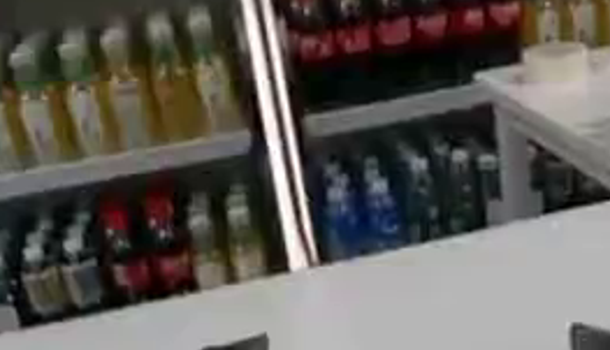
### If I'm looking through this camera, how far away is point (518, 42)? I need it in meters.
1.422

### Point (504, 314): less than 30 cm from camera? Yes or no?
No.

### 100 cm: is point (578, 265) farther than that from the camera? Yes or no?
No.

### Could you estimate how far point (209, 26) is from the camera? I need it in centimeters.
134.8

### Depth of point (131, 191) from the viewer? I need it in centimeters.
152.8

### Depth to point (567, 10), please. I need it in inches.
55.1

